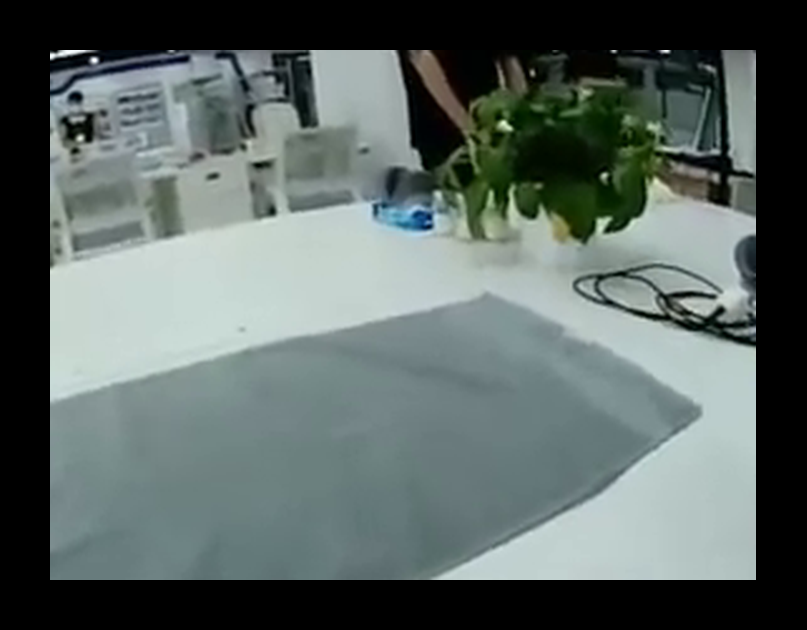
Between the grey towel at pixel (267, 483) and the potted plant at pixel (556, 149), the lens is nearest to the grey towel.
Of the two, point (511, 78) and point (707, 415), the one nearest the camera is point (707, 415).
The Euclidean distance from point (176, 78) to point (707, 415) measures 6652 mm.
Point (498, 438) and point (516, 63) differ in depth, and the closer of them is point (498, 438).
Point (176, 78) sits 5624 mm from the camera.
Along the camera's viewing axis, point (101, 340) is 598 mm out.
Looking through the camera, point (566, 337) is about 606 mm away.
